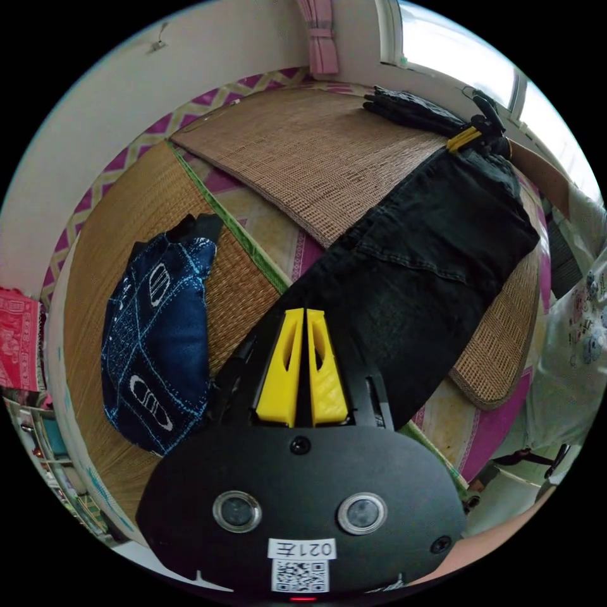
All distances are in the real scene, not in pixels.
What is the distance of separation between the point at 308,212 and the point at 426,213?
20.4 centimetres

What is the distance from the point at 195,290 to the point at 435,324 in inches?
11.90

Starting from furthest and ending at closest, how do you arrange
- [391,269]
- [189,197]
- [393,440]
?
[189,197] → [391,269] → [393,440]

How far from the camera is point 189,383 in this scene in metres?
0.161

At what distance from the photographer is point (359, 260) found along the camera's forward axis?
22.0cm

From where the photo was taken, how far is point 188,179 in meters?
0.349

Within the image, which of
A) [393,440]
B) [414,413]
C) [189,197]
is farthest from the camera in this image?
[189,197]

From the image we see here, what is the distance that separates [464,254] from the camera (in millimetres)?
207

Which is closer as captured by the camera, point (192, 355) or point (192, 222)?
point (192, 355)

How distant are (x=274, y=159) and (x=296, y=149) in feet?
0.221

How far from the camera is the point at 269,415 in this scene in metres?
0.060

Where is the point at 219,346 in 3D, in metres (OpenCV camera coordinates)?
(-0.114, 0.048, 0.212)

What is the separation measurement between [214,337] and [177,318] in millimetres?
56

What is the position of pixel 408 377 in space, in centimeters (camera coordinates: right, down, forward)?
(11.8, 8.0, 18.0)

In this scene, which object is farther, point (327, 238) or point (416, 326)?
point (327, 238)

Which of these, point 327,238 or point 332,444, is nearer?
point 332,444

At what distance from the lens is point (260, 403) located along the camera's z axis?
0.064 m

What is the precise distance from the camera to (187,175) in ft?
1.177

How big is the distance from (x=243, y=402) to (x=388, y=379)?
0.172 m

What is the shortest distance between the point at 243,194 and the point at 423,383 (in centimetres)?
44.4

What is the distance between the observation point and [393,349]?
190 mm

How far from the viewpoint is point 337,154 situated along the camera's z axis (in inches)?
12.46

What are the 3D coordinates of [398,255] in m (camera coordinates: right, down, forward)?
(0.126, -0.073, 0.221)
